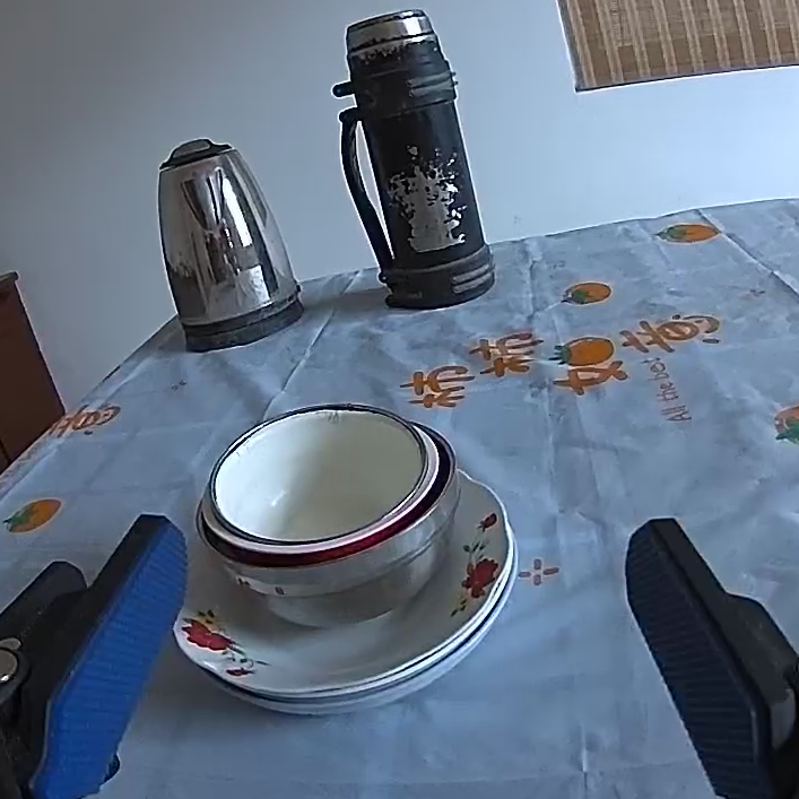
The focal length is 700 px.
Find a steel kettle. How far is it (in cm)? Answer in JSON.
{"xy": [235, 288], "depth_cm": 82.6}
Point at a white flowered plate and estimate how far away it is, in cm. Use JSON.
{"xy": [228, 635], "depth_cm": 31.0}
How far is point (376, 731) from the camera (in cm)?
27.2
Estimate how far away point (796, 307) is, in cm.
56.1
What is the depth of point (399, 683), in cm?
25.8
